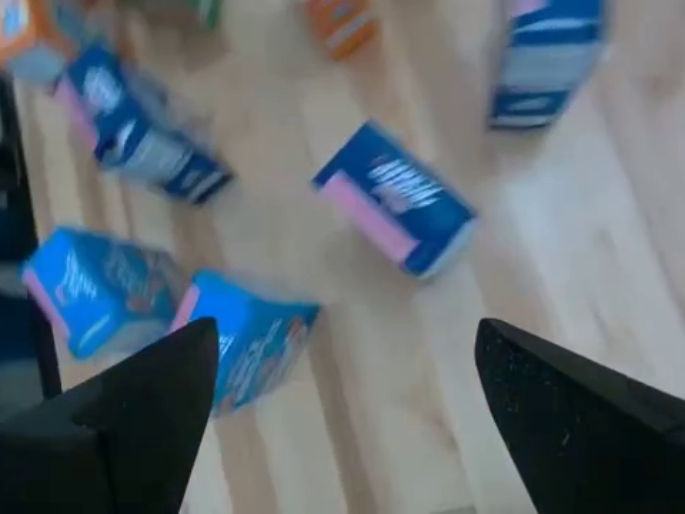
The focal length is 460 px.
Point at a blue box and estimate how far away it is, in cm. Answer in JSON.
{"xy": [555, 27], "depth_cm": 20.4}
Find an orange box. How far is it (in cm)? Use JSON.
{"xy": [344, 22], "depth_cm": 32.3}
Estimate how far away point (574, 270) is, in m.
0.293
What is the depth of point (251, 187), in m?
0.363
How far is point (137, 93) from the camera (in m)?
0.279
